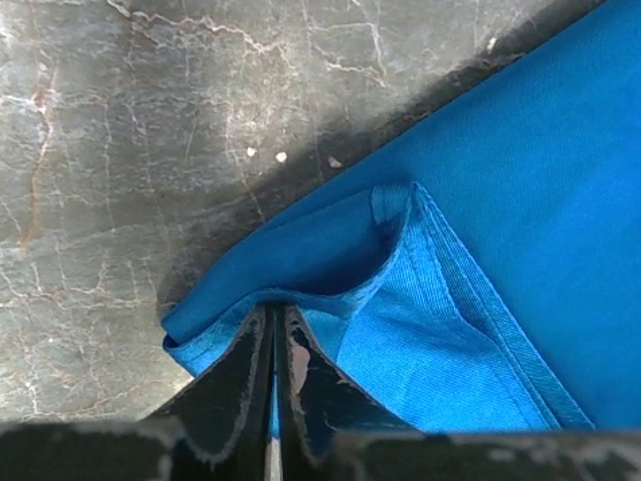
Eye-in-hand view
| camera-to-point at column 349, row 248 distance | 14.8 centimeters |
| the point at column 105, row 77 range from camera | 11.5 centimeters |
| viewer distance to the point at column 447, row 289 | 17.3 centimeters |
| the point at column 388, row 3 distance from lens | 12.6 centimeters |
| farther object (the point at column 124, row 112 | the point at column 633, row 148) | the point at column 633, row 148 |
| Euclidean distance the point at column 124, row 112 to the point at column 388, row 3 | 6.1 centimeters |
| measured depth of the point at column 292, row 333 | 11.8 centimeters |
